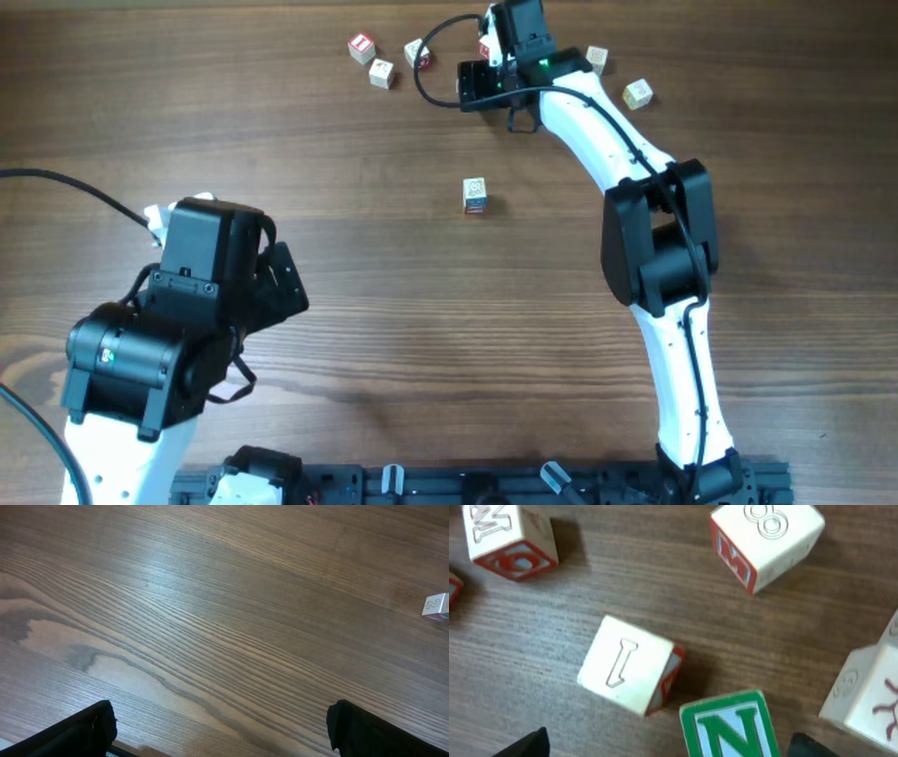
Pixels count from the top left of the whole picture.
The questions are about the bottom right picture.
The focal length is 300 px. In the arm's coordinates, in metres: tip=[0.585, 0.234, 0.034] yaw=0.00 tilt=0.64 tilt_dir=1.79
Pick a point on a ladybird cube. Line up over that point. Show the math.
Ladybird cube: pixel (895, 701)
Where the gripper would land: (684, 730)
Offset right in the image ~ 0.073 m
Offset up in the image ~ 0.014 m
Image right, in the arm's axes = (cos(yaw), sin(yaw)) = (cos(0.00), sin(0.00)) = (1.000, 0.000)
Image up, in the arm's axes = (-sin(yaw), cos(yaw)) = (0.000, 1.000)
Move = offset right * image right + offset up * image up = 0.073 * (1.000, 0.000) + 0.014 * (0.000, 1.000) = (0.073, 0.014) m
Goal = tip + move = (0.585, 0.234) + (0.073, 0.014) = (0.658, 0.248) m
Length of the move = sqrt(0.073**2 + 0.014**2) = 0.074 m
Already lined up (within 0.02 m)? 0.074 >= 0.02, so no
